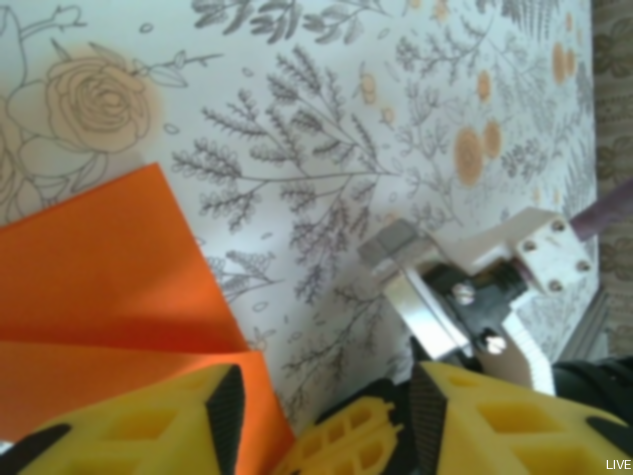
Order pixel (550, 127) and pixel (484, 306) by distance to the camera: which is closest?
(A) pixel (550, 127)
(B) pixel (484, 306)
(B)

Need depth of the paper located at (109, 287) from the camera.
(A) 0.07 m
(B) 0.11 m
(B)

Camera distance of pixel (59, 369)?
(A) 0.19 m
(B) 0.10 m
(B)

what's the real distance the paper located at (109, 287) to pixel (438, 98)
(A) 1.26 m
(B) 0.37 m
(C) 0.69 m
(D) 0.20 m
(D)

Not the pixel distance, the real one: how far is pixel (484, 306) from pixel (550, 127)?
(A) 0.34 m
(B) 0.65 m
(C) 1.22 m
(A)

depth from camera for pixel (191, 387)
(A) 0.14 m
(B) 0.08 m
(B)

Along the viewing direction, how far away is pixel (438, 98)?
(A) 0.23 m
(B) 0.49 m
(A)

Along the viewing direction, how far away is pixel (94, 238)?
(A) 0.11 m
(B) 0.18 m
(A)

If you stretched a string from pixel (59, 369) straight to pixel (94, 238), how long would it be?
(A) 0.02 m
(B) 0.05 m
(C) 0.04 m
(C)

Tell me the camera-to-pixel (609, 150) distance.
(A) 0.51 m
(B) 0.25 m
(A)

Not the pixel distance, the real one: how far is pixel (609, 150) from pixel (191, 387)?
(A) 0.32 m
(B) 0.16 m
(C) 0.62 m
(C)

